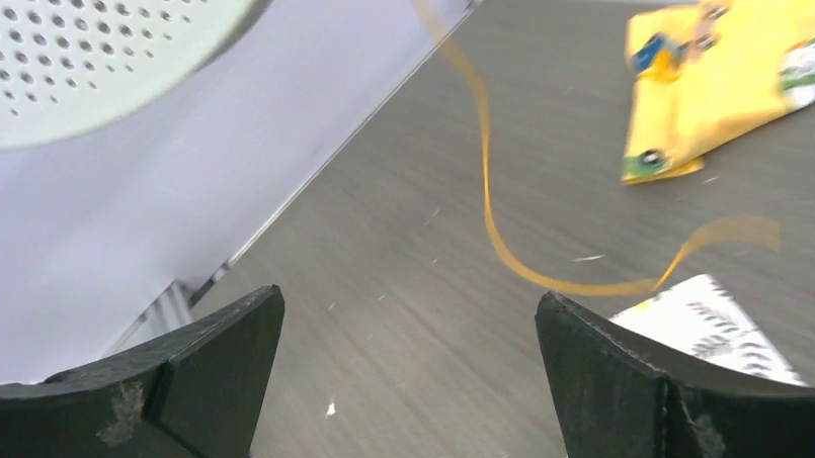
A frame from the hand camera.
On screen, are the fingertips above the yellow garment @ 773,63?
No.
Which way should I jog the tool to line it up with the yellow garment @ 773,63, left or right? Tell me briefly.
Going by the photo, right.
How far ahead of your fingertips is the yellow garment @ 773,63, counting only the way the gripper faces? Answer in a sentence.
That'd be 28.5cm.
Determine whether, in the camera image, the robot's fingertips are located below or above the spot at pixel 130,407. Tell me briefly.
In the camera image, the robot's fingertips are above the spot at pixel 130,407.
